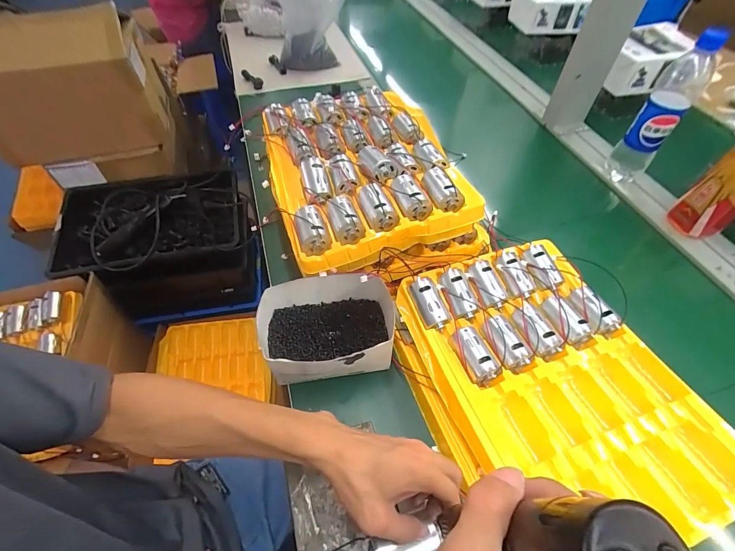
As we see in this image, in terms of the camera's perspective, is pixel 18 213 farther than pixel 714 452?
Yes

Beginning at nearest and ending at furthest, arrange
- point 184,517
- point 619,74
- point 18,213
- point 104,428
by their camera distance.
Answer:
point 104,428
point 184,517
point 619,74
point 18,213

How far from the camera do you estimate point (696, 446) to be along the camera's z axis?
0.34m

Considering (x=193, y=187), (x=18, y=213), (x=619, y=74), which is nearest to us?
(x=619, y=74)

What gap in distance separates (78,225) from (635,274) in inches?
50.00

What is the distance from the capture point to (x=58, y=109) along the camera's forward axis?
2.642 ft

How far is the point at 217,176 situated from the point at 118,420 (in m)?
0.73

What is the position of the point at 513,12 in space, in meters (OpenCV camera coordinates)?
(0.419, -0.755, 1.002)

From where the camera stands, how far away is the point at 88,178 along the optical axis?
34.04 inches

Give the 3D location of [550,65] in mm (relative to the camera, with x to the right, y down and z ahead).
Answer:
(528, -606, 1006)

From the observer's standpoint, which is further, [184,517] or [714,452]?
[184,517]

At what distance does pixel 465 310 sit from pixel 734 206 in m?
0.46

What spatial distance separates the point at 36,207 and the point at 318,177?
51.42 inches

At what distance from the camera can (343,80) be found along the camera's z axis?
90.2 cm

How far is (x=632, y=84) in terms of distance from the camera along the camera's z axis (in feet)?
2.40

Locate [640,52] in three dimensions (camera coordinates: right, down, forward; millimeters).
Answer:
(560, -458, 716)

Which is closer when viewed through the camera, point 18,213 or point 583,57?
point 583,57

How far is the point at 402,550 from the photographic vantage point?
0.30 m

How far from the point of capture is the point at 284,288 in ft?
1.40

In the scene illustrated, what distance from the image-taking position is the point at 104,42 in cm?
73.7

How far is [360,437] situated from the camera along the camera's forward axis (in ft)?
1.00

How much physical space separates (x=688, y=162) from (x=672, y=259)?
400 mm

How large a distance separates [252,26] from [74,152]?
59.4 cm
